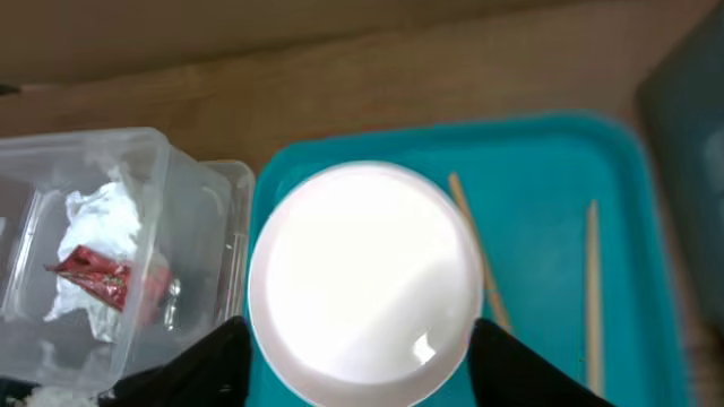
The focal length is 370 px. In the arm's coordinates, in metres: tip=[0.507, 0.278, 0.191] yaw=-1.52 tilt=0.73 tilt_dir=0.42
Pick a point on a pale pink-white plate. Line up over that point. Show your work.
Pale pink-white plate: at (362, 282)
Going straight down, the gripper lands at: (437, 309)
Gap right in the image ≈ -0.059 m
Gap up in the image ≈ 0.020 m
Image right, in the arm's axes = (cos(yaw), sin(yaw)) = (cos(-1.52), sin(-1.52)) = (0.051, -0.999)
Image up, in the arm's axes = (-sin(yaw), cos(yaw)) = (0.999, 0.051)
Move = gap right × image right + gap up × image up = -0.059 × (0.051, -0.999) + 0.020 × (0.999, 0.051) = (0.017, 0.060) m
Target = tip + move = (0.507, 0.278) + (0.017, 0.060) = (0.524, 0.338) m
Length of the move = √(0.017² + 0.060²) = 0.062 m
Lined up before the move (within 0.02 m)? 0.062 ≥ 0.02, so no
